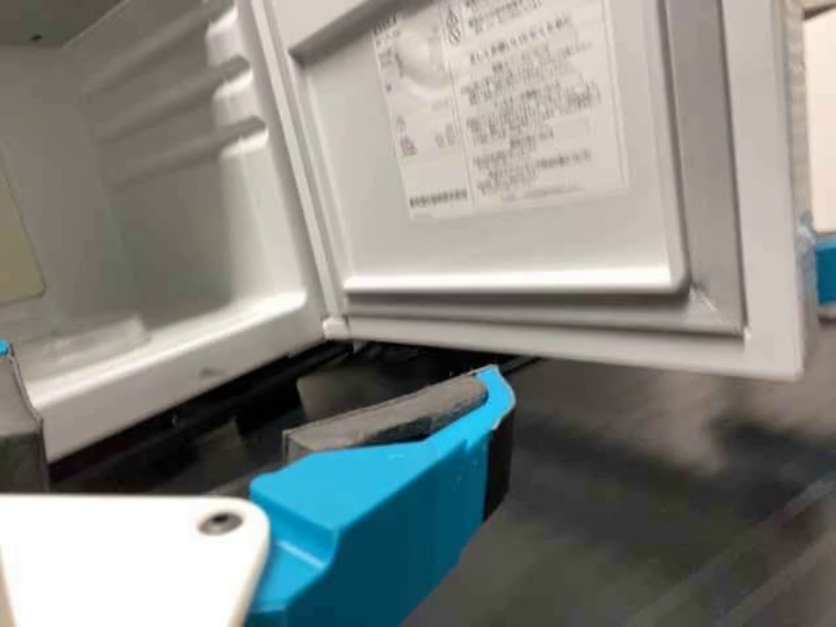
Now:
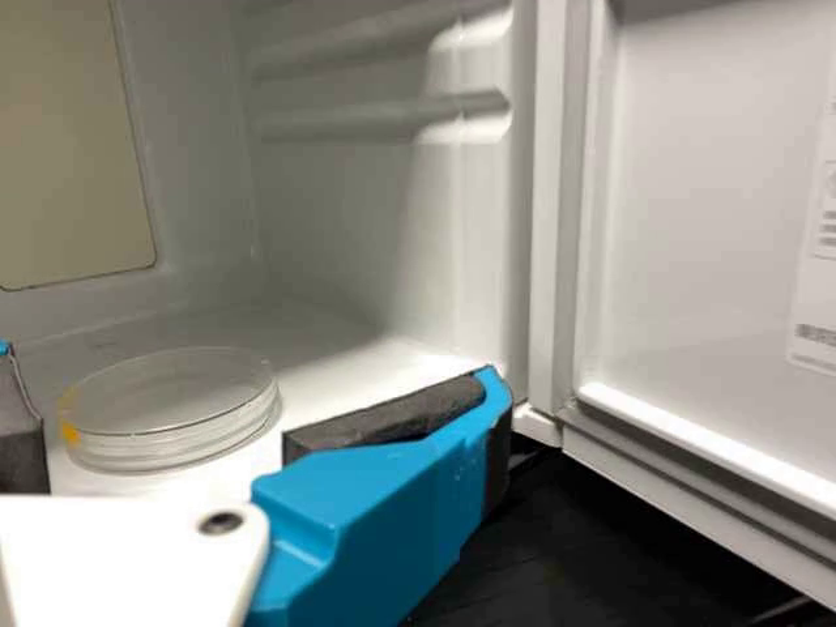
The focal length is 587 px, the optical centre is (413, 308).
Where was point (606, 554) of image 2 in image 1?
[383, 385]
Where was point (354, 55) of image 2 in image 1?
[168, 112]
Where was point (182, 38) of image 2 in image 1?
[42, 122]
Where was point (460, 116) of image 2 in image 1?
[240, 137]
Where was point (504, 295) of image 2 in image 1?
[292, 243]
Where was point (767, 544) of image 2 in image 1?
[438, 330]
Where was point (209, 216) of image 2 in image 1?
[85, 249]
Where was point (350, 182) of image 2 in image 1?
[184, 198]
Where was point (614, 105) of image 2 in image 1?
[314, 112]
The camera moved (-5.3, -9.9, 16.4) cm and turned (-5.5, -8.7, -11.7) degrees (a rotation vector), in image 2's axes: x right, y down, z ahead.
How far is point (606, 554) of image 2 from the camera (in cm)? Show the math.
Same point in image 1: (383, 385)
Lens distortion: small
Corrected for the turn = (383, 385) rotated by (5.5, 8.7, 11.7) degrees = (462, 330)
Shift in y = 330 - 554 = -224 px
Pixels from centre = 330 - 308 = 22 px
Depth = (focal length * move down - pixels from centre * move ahead) / shift = (587 * (-9.9) - 22 * 16.4) / (-224) = (-5811.3 - 360.8) / (-224) = -6172.1 / (-224) = 27.6 cm
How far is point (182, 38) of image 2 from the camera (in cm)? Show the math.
Same point in image 1: (42, 122)
Lens distortion: small
Corrected for the turn = (42, 122) rotated by (5.5, 8.7, 11.7) degrees = (192, 14)
Shift in y = 14 - 38 = -24 px
Pixels from centre = 14 - 308 = -294 px
Depth = (focal length * move down - pixels from centre * move ahead) / shift = (587 * (-9.9) - (-294) * 16.4) / (-24) = (-5811.3 - (-4821.6)) / (-24) = -989.7 / (-24) = 41.2 cm
